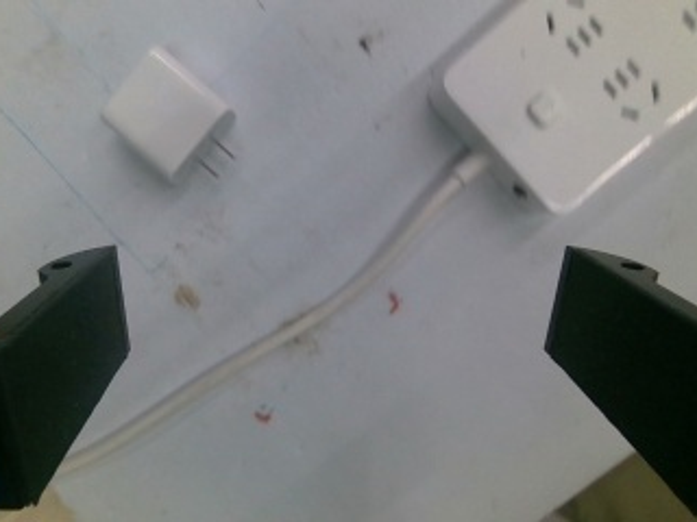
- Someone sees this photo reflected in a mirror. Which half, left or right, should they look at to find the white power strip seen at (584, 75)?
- Left.
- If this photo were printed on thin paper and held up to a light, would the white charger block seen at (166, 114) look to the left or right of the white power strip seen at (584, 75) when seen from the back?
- Right.
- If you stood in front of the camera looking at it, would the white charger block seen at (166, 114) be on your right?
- Yes.
